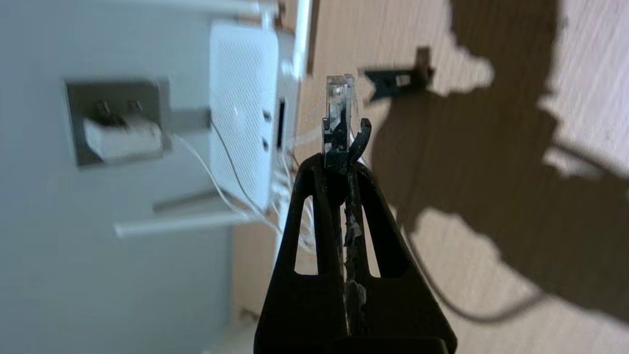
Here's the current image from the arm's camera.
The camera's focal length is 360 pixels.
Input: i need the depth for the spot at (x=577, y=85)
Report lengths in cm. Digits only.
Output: 23.3
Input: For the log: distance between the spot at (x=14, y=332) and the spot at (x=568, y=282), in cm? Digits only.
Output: 52.8
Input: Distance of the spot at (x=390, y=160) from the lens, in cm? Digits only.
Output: 34.7
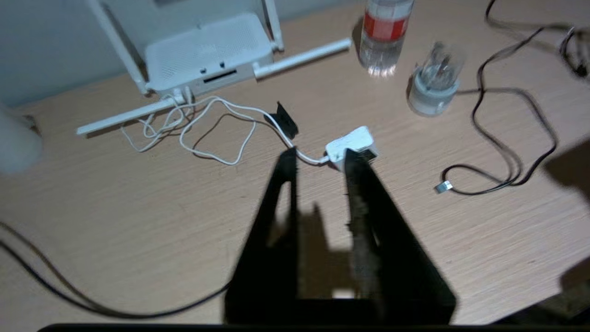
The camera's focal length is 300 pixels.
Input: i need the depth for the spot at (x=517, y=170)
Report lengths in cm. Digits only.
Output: 39.1
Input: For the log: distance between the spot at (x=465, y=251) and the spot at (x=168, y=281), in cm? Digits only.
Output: 36.1
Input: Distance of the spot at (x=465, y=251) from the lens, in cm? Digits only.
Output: 35.2
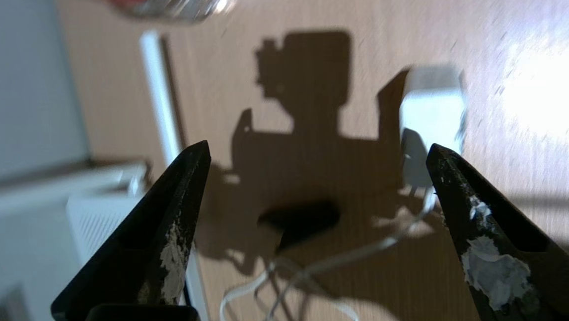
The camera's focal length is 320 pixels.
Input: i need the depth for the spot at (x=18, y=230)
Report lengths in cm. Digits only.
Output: 28.7
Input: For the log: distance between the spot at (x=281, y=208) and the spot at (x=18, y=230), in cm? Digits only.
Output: 23.3
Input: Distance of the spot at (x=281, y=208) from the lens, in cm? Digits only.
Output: 29.0
